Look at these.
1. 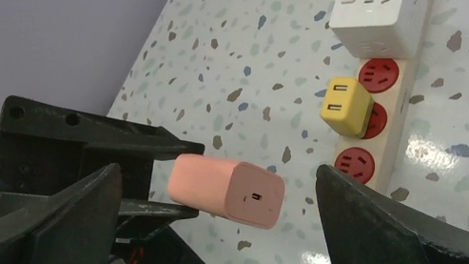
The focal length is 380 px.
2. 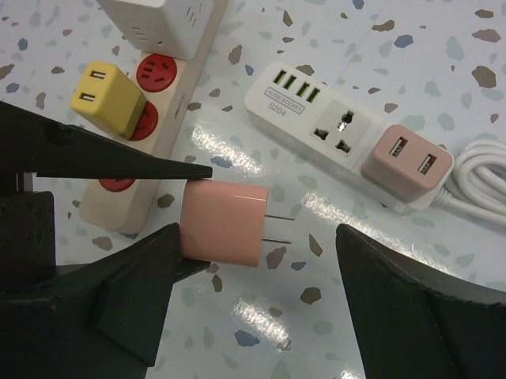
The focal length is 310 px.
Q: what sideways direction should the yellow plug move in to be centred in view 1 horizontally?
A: Left.
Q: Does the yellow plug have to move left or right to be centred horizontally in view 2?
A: Right.
